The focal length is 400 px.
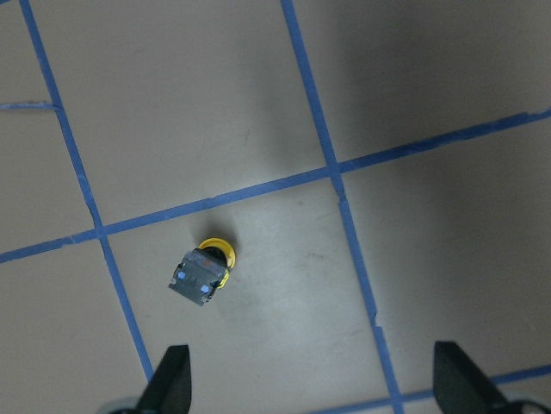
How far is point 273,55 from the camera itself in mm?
357

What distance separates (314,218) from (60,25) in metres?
0.299

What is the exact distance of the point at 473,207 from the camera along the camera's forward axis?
359mm

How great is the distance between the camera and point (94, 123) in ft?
1.253

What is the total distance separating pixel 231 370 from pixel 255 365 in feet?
0.085

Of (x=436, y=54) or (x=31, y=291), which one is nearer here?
(x=436, y=54)

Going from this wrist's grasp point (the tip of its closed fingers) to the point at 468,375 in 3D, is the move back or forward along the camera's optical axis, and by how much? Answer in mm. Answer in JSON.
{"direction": "back", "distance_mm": 41}

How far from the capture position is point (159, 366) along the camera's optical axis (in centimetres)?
12.9

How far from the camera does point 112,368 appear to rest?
0.419 m

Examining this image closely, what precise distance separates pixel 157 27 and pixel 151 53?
0.024 metres

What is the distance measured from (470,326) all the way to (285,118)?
0.261 m

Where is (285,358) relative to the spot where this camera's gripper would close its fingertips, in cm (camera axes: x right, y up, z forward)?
(-0.6, -9.3, 23.7)

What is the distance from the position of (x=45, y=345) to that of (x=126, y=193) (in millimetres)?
192

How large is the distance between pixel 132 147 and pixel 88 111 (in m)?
0.054

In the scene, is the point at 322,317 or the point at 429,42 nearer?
the point at 429,42

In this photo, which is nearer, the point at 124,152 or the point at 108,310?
the point at 124,152

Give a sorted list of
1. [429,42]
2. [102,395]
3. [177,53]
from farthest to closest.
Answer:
[102,395] > [177,53] > [429,42]

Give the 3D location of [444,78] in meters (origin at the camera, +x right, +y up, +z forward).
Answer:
(0.144, 0.111, 0.346)

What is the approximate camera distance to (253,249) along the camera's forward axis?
384mm

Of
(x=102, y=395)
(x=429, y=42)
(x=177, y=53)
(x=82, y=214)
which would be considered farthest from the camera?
(x=102, y=395)

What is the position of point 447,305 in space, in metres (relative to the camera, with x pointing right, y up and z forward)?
(0.158, -0.093, 0.374)

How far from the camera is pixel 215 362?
0.406 meters

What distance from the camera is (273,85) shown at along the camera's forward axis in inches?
14.19

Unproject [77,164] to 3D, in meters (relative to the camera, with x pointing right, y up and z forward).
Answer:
(-0.198, 0.041, 0.390)

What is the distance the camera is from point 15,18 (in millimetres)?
375

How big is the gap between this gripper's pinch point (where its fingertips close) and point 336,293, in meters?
0.228

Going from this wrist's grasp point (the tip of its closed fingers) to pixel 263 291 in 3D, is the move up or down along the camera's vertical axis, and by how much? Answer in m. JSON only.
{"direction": "down", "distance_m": 0.025}
